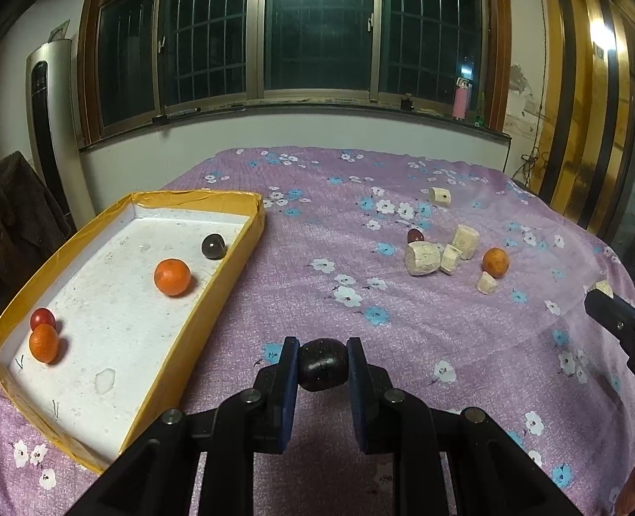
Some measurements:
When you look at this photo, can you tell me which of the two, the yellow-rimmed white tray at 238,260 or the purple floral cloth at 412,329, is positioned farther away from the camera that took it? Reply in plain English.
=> Of the two, the yellow-rimmed white tray at 238,260 and the purple floral cloth at 412,329, the farther is the yellow-rimmed white tray.
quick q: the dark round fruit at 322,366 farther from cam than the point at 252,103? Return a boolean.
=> false
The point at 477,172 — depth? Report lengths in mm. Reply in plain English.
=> The point at 477,172 has a depth from the camera of 540 mm.
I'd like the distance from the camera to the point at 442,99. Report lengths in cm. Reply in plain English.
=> The point at 442,99 is at a depth of 118.1 cm.
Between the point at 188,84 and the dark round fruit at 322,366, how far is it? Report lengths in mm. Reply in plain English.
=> Measured point to point, the dark round fruit at 322,366 and the point at 188,84 are 1774 mm apart.
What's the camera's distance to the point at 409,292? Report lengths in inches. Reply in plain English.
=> Along the camera's viewing axis, the point at 409,292 is 8.8 in out.
